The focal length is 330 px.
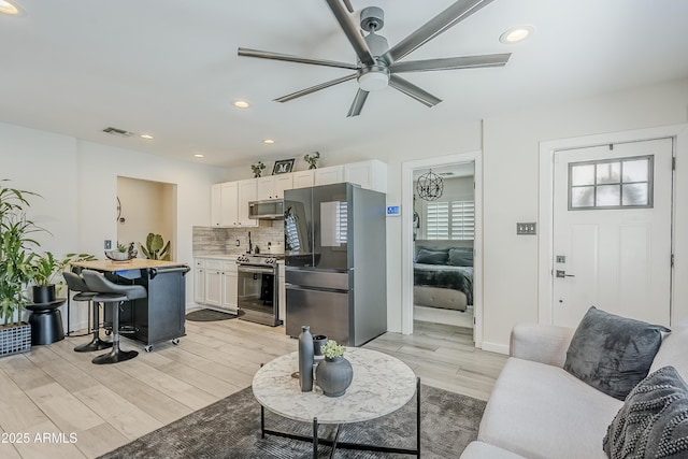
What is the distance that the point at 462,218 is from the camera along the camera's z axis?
272 inches

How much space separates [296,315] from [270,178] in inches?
89.0

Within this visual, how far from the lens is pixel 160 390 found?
2.64 meters

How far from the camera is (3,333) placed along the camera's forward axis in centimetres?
331

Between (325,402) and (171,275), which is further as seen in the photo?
(171,275)

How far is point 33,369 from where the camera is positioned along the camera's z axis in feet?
9.89

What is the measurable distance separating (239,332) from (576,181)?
4173 millimetres

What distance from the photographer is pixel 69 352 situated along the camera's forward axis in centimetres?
345

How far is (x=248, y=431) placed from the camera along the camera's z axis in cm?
210

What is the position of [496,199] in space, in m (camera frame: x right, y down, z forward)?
(1.64, -0.33, 3.52)

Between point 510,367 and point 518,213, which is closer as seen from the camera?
point 510,367

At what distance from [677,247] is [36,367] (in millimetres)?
5788

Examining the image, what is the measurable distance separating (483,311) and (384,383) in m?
2.23

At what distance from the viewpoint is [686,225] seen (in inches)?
105

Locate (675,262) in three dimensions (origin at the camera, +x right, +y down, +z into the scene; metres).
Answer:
(2.76, 0.28, 2.71)

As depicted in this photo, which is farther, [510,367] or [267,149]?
[267,149]

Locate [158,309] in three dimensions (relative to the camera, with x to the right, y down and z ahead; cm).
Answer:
(-206, 89, 362)

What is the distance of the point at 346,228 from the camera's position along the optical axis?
3598 millimetres

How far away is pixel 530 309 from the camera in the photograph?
3.33m

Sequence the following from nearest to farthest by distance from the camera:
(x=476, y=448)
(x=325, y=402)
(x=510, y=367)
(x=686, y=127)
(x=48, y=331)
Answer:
(x=476, y=448)
(x=325, y=402)
(x=510, y=367)
(x=686, y=127)
(x=48, y=331)

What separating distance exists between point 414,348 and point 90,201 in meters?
4.66

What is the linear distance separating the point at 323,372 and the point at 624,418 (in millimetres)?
1213

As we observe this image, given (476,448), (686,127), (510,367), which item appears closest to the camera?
(476,448)
